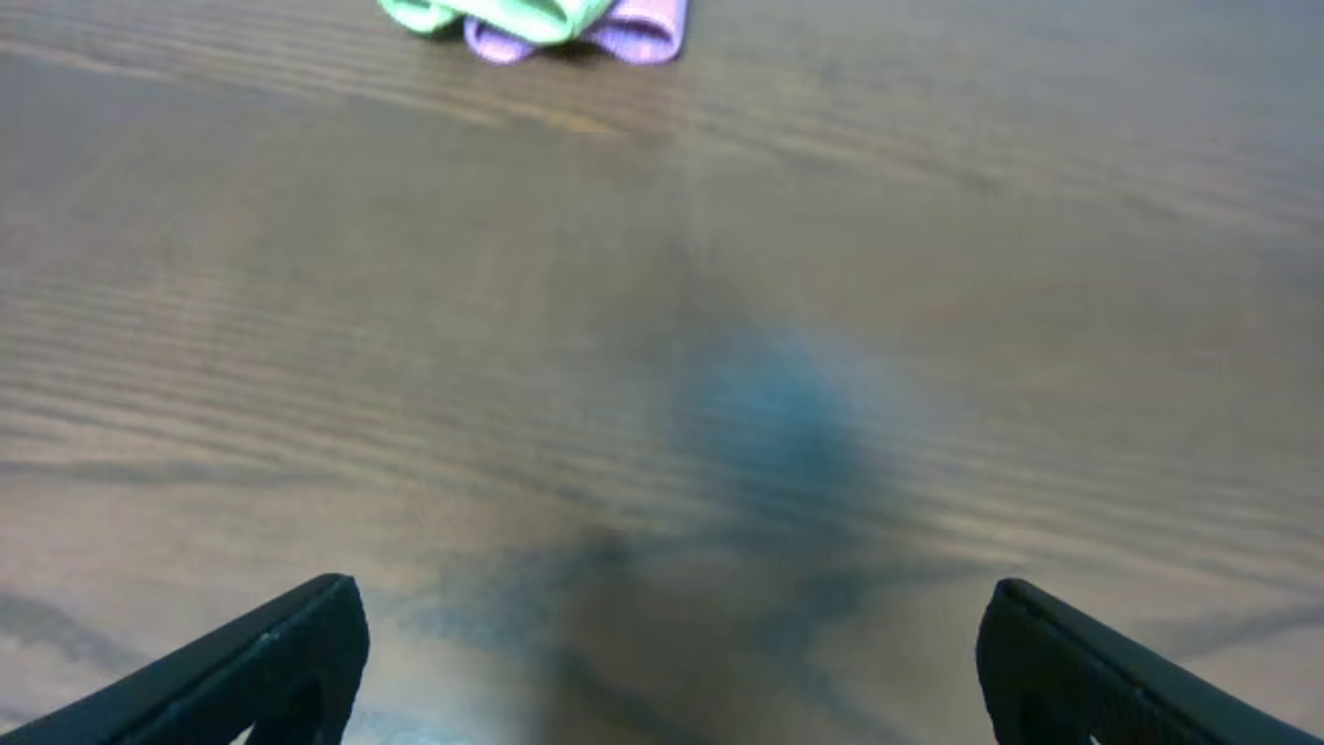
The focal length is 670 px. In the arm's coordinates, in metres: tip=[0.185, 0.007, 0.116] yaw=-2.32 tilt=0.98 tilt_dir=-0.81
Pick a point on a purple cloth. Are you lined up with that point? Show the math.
Purple cloth: at (636, 32)
Spot straight below the gripper: (625, 692)
Error right in the image ≈ -0.008 m
Error up in the image ≈ 0.298 m
Image right, in the arm's axes = (cos(yaw), sin(yaw)) = (cos(-2.32), sin(-2.32)) = (-0.681, -0.732)
Image up, in the arm's axes = (-sin(yaw), cos(yaw)) = (0.732, -0.681)
Move = error right × image right + error up × image up = -0.008 × (-0.681, -0.732) + 0.298 × (0.732, -0.681) = (0.224, -0.197) m
Target = tip + move = (0.185, 0.007) + (0.224, -0.197) = (0.409, -0.190) m
Distance to move = √(0.224² + (-0.197)²) = 0.298 m
Lined up (within 0.02 m)? 0.298 ≥ 0.02, so no
